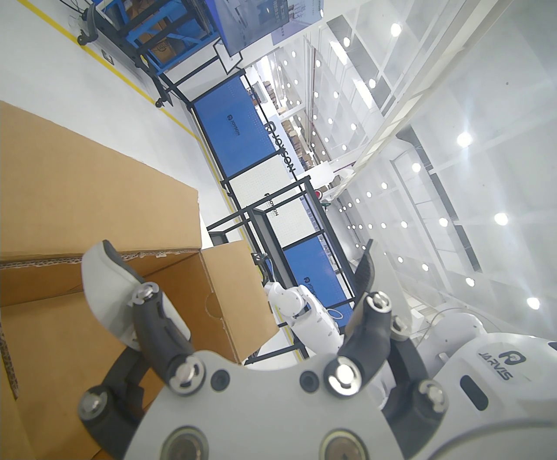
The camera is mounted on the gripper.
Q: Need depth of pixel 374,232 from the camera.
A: ~634 cm
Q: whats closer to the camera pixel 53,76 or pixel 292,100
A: Pixel 53,76
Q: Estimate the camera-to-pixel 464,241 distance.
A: ~439 cm
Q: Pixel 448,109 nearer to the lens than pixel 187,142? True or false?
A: False
